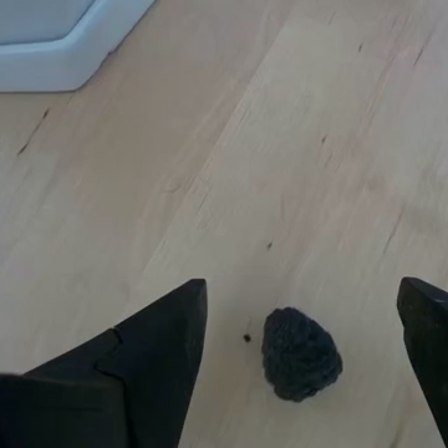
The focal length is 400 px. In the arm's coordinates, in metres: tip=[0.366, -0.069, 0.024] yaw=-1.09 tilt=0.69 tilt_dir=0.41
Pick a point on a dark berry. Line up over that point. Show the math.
Dark berry: pixel (301, 355)
Spot straight below the gripper: (283, 310)
Gap right in the image ~ 0.004 m
Gap up in the image ~ -0.014 m
Image right, in the arm's axes = (cos(yaw), sin(yaw)) = (cos(-1.09), sin(-1.09)) = (0.462, -0.887)
Image up, in the arm's axes = (-sin(yaw), cos(yaw)) = (0.887, 0.462)
Move = gap right * image right + gap up * image up = 0.004 * (0.462, -0.887) + (-0.014) * (0.887, 0.462) = (-0.011, -0.010) m
New position = tip + move = (0.366, -0.069) + (-0.011, -0.010) = (0.355, -0.079) m
Length of the move = sqrt((-0.011)**2 + (-0.010)**2) = 0.015 m
Lined up to begin with (within 0.02 m)? 0.015 < 0.02, so yes
